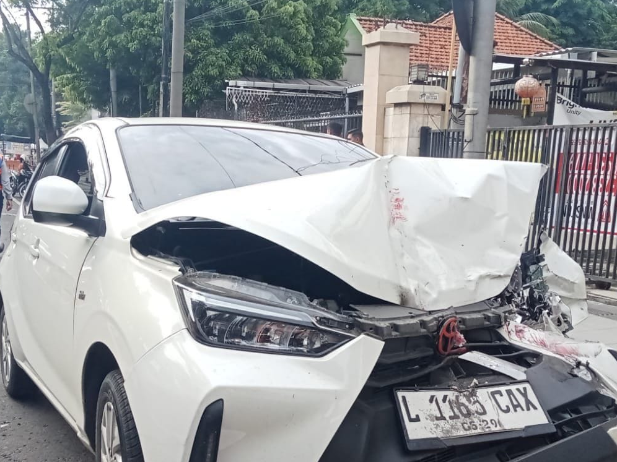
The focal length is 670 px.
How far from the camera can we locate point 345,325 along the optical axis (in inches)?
82.9

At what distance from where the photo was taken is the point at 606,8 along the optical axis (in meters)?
34.5

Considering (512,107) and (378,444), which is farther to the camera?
(512,107)

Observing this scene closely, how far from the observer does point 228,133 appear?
3.62 metres

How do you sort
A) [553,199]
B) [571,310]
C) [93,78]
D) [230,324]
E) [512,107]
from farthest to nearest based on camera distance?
[93,78], [512,107], [553,199], [571,310], [230,324]

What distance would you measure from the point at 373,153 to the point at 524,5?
101 feet

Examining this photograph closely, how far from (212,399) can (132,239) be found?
860 mm

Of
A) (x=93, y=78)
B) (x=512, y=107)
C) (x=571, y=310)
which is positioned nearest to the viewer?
(x=571, y=310)

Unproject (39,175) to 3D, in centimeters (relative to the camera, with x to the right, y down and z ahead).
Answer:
(-176, -37, 437)

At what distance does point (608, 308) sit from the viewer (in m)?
6.76

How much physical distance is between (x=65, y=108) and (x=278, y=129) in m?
46.1

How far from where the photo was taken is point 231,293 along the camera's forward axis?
2105mm

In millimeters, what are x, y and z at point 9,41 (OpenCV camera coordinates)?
(-11461, -7267, 25430)

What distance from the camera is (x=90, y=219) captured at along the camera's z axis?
9.18 feet

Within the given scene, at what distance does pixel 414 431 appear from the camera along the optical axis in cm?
210

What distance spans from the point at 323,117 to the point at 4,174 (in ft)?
21.5

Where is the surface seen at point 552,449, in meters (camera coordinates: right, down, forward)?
(0.75, 0.68, 2.12)

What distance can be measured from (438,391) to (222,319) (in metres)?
0.75

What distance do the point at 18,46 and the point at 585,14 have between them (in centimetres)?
2547

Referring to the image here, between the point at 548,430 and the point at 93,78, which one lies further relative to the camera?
the point at 93,78

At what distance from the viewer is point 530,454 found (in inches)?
82.6

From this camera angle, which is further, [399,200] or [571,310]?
[571,310]

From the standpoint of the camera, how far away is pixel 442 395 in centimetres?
221
